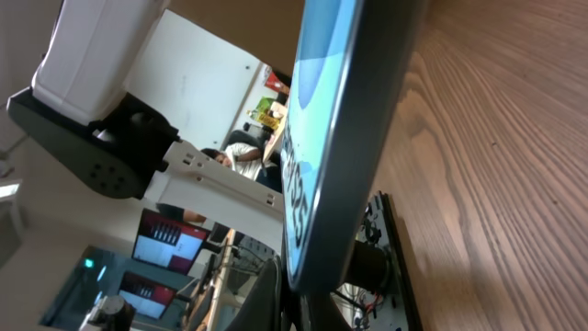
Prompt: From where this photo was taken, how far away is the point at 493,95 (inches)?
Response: About 15.7 inches.

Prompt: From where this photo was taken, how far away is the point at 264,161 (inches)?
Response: About 106.0 inches.

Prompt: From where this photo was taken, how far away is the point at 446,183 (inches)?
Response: About 16.4 inches.

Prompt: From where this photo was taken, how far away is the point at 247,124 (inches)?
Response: About 114.0 inches.

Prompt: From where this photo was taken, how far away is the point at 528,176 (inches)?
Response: About 12.4 inches.

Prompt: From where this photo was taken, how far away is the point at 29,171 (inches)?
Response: About 136.0 inches.

